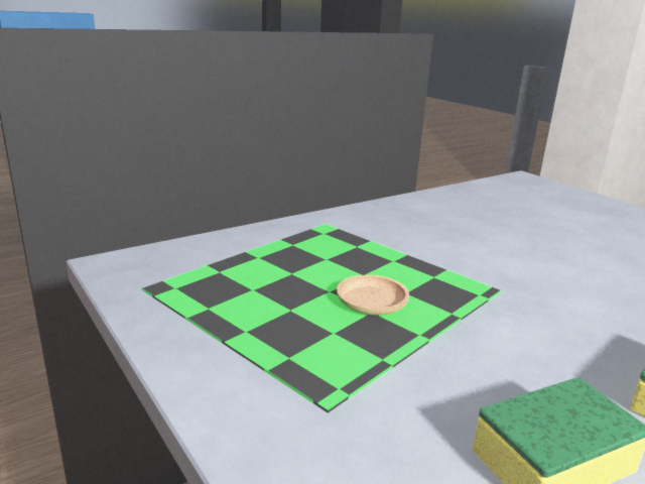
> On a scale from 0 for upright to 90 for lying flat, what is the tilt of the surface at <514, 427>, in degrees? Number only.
90
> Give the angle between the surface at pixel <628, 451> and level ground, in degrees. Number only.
88
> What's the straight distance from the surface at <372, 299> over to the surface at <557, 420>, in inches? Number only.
8.6
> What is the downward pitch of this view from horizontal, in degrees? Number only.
23
